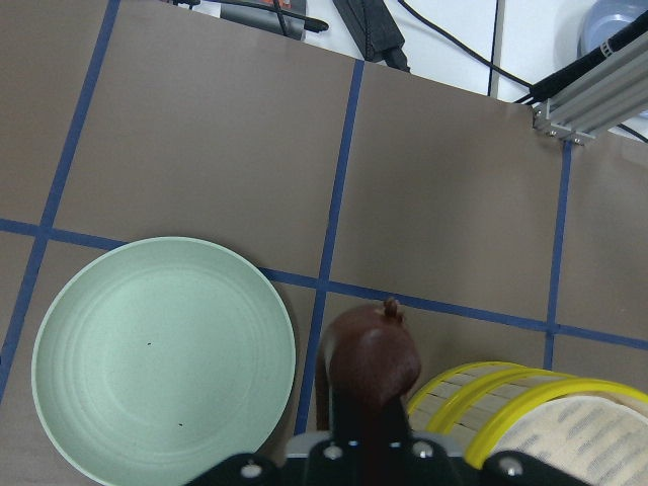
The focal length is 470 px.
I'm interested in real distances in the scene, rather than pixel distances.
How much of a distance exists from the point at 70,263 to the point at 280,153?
0.208 meters

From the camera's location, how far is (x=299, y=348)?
16.61 inches

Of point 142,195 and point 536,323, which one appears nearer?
point 142,195

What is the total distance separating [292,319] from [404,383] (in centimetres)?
28.4

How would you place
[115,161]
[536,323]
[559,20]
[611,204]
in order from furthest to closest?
[559,20]
[611,204]
[536,323]
[115,161]

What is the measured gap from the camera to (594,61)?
0.445 meters

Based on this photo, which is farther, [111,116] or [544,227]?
[544,227]

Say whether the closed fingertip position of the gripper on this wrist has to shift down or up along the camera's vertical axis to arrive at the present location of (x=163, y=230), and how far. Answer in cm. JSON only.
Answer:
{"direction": "up", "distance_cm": 6.9}

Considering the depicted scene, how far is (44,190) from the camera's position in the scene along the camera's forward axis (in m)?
0.396

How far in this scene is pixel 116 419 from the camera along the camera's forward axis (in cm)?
37.5

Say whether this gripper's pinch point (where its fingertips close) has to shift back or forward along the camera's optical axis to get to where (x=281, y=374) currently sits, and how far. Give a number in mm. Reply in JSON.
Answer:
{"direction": "forward", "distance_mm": 238}

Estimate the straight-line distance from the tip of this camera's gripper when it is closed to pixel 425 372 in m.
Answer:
0.303

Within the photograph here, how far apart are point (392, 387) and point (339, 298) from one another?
0.959 ft

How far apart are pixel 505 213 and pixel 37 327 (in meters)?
0.449

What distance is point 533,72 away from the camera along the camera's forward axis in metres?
0.624

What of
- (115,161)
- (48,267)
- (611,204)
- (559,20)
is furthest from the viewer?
(559,20)

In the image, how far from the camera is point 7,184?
39.0cm

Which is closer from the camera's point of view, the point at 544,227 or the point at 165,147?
the point at 165,147

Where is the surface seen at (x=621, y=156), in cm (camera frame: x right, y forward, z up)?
(34.0, 54.2, 10.0)

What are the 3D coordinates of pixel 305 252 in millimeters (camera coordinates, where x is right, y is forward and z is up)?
(-22, 439, -10)

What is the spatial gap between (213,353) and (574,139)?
0.442 meters

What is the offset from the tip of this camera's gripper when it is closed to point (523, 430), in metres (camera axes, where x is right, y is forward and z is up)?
(0.128, 0.174, -0.077)

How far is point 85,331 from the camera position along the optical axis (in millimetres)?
377

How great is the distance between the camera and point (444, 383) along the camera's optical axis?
41.4cm

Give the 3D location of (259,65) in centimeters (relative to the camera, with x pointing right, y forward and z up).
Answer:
(-6.8, 46.0, 17.4)

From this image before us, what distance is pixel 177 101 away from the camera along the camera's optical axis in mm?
435

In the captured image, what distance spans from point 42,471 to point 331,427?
0.345m
